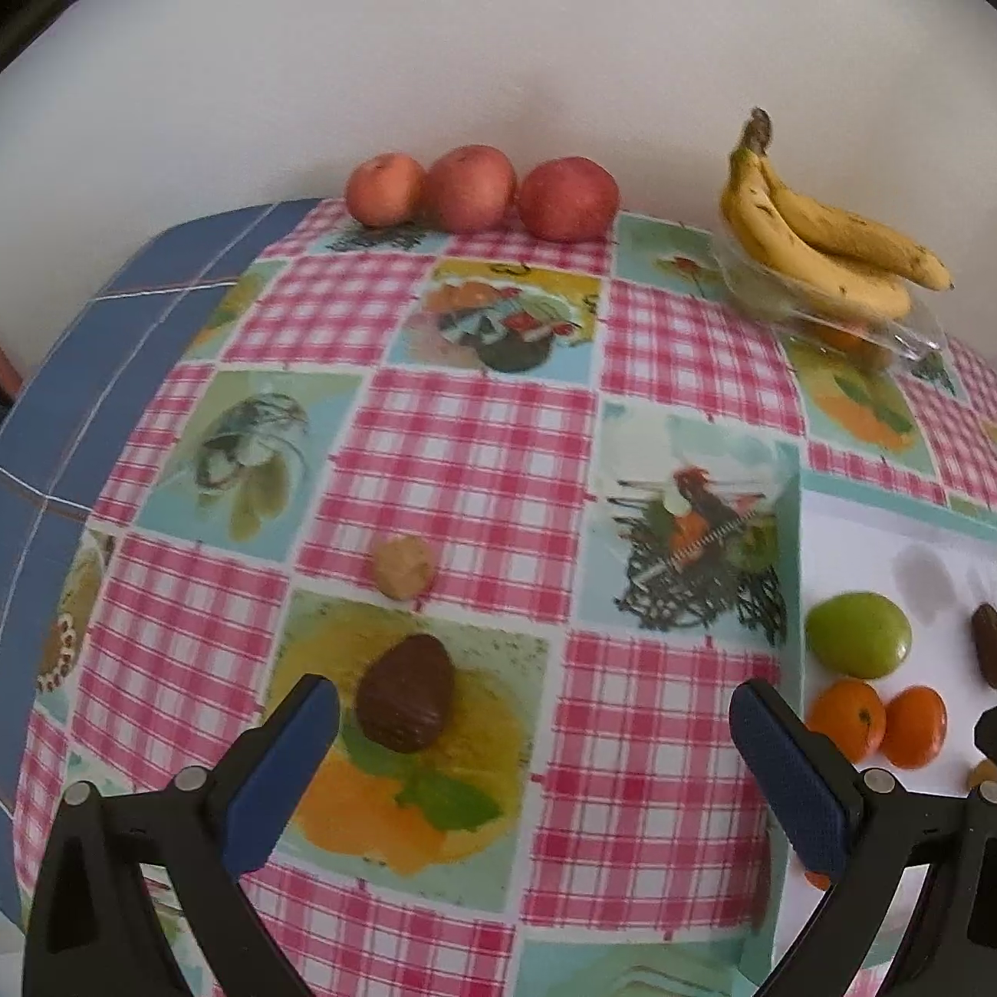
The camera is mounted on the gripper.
what move in the camera's directions, left/right, up/down and forward/back, gets the small tan fruit seen at (404, 566) to where the dark brown avocado seen at (406, 692) is? Measure in centimetres. A rough figure will do.
right 1 centimeter, then down 4 centimeters, then back 3 centimeters

Would a 1 centimeter gap between the fingers be too small for the small tan fruit seen at (404, 566)?
yes

